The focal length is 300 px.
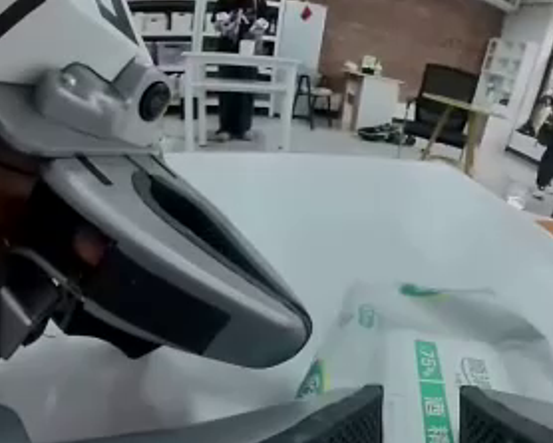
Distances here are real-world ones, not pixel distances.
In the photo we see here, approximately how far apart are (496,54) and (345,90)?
108.83 inches

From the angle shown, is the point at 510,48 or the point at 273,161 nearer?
the point at 273,161

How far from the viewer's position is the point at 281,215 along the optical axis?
311mm

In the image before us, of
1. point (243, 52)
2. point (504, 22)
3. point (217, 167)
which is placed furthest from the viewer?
point (504, 22)

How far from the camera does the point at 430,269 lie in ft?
0.735

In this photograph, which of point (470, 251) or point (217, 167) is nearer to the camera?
point (470, 251)

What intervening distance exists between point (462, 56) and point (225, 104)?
416.3 cm

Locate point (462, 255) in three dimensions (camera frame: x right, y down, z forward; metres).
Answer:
(0.167, 0.031, 0.237)

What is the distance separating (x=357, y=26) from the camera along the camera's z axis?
13.505ft

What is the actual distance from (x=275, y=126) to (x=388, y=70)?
2.258 meters

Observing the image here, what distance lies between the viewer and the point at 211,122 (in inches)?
146.70

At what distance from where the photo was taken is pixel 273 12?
357.5 centimetres

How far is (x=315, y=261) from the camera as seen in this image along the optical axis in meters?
0.244

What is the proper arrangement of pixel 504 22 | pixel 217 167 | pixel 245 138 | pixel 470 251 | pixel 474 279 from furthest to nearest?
1. pixel 504 22
2. pixel 245 138
3. pixel 217 167
4. pixel 470 251
5. pixel 474 279

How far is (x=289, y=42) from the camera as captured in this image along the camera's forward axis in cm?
373.1

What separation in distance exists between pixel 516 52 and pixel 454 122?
3.163 m

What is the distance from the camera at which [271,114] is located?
4146 millimetres

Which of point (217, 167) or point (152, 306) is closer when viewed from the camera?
point (152, 306)

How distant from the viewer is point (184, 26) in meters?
3.624

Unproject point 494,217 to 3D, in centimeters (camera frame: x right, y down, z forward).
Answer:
(26.2, -0.9, 30.2)

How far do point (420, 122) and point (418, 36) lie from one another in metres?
3.104

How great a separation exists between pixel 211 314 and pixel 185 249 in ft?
0.071

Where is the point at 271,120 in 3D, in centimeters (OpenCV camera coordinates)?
(-11.4, -130.2, 401.6)
